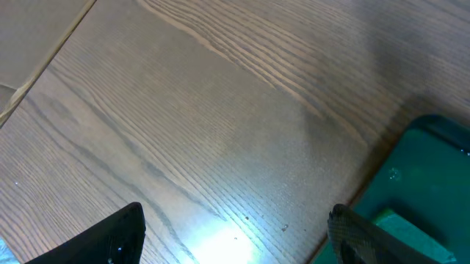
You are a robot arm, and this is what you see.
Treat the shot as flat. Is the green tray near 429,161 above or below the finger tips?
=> above
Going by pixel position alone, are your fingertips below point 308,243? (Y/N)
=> N
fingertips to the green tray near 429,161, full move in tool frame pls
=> right 8.7 inches, down 3.0 inches and forward 6.2 inches
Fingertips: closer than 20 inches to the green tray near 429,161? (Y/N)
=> Y
